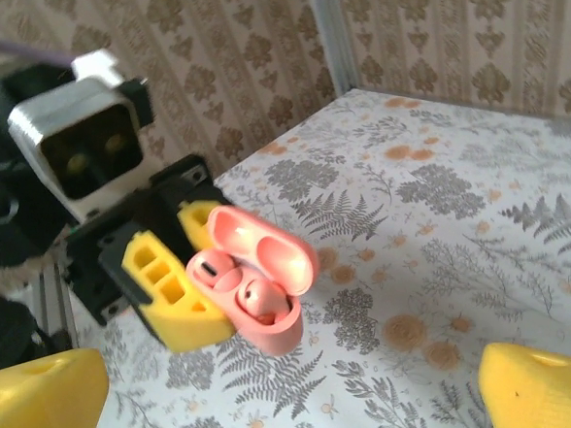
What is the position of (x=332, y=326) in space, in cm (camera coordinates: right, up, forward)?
(5.0, -12.1, 40.4)

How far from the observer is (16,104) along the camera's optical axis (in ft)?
0.69

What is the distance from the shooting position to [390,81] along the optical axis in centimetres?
82.4

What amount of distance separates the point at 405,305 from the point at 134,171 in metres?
0.30

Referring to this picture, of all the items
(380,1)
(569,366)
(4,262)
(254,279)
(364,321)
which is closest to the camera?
(569,366)

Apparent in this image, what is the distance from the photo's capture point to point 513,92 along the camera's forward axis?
1.992 feet

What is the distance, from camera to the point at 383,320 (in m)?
0.39

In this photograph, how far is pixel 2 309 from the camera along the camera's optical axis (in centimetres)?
39.9

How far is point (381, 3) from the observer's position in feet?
2.37

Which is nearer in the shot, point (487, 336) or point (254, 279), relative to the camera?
point (254, 279)

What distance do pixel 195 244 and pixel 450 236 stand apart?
1.124ft

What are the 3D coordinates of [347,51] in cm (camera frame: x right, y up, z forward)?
(14.1, 37.1, 87.0)

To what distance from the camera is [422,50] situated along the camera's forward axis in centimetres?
70.7

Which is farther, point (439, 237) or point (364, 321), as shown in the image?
point (439, 237)

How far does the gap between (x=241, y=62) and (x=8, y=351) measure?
0.63 meters

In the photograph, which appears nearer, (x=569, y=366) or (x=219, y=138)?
(x=569, y=366)

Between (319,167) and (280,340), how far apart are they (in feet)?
1.74

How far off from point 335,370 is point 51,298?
0.52 meters

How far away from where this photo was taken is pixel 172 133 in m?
0.76

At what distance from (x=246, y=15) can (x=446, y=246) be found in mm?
600

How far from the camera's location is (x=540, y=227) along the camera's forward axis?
1.338 feet

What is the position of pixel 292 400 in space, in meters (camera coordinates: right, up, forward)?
(0.007, -0.178, 0.357)

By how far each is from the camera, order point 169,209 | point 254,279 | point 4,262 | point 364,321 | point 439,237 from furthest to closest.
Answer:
1. point 439,237
2. point 364,321
3. point 4,262
4. point 169,209
5. point 254,279
